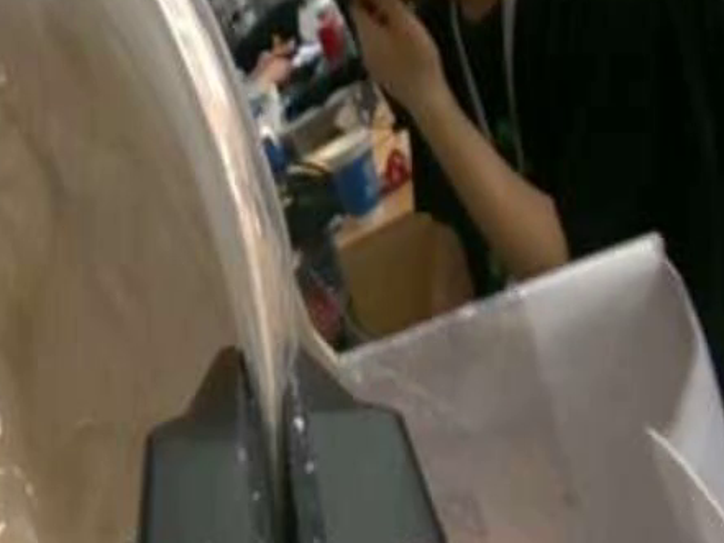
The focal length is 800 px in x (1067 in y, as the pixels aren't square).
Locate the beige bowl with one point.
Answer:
(64, 299)

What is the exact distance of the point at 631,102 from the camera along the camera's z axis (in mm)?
802

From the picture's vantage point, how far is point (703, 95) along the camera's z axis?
2.630 feet

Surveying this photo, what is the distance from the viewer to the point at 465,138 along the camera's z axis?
864mm

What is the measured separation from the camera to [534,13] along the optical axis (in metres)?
0.828

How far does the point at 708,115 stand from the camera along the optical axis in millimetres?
807

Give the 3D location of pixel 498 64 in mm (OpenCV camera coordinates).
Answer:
(134, -158, 877)

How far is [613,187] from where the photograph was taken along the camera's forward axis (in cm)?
82.3

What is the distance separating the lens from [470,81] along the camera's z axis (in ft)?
2.929

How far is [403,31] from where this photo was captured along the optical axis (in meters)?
0.854
